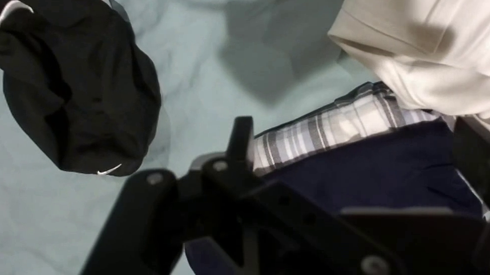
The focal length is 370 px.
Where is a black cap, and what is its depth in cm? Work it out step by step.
Pixel: (78, 85)
Edges: (1, 69), (119, 4)
Apparent span = √((119 − 1)² + (69 − 4)²) = 135 px
Real span ≈ 11.8 cm
Depth = focal length × real span / apparent span = 370 × 11.8 / 135 = 32.3 cm
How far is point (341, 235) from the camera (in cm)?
7.8
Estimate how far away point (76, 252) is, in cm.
45.6
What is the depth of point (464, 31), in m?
0.232
